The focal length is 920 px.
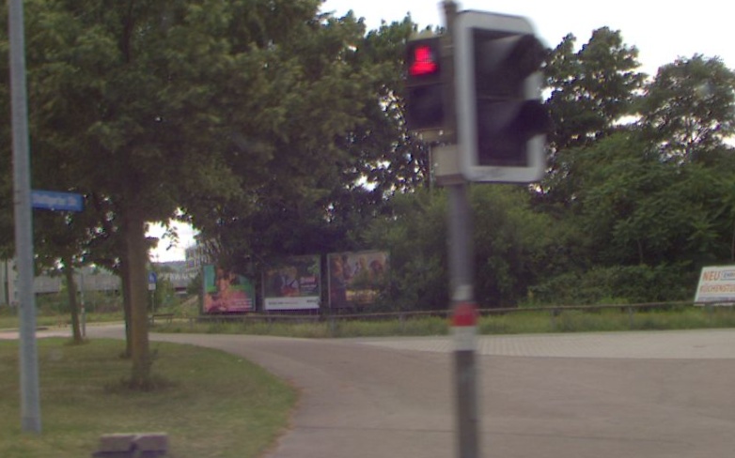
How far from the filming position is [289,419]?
37.4 feet

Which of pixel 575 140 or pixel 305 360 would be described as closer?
pixel 305 360

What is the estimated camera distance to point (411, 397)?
44.4ft

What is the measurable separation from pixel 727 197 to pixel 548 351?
2190cm

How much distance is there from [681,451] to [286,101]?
8.12 m

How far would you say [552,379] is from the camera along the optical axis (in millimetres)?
14856

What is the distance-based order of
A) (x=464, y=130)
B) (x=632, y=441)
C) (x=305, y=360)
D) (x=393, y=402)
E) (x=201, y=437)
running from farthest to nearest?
1. (x=305, y=360)
2. (x=393, y=402)
3. (x=201, y=437)
4. (x=632, y=441)
5. (x=464, y=130)

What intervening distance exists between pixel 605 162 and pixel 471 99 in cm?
4308

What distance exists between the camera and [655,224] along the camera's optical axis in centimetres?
4082

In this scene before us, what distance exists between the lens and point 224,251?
46.5m

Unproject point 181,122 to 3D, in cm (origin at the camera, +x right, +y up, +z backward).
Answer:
(-267, 146, -1327)

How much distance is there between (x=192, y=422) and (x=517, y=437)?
440 centimetres

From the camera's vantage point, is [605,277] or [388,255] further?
[388,255]

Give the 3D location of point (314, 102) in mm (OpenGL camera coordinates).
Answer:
(-842, 1899, -14624)

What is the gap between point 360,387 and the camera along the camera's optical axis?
15.4 m

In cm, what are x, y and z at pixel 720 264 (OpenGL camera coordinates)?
(1537, -152, -4071)

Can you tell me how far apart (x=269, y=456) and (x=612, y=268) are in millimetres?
34909

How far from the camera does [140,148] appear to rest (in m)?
13.4

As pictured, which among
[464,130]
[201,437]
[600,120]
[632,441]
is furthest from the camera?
[600,120]

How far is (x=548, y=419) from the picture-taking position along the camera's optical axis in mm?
10662

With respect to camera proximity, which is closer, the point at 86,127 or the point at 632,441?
the point at 632,441

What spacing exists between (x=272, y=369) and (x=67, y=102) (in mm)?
8578

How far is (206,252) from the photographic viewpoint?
51359 millimetres
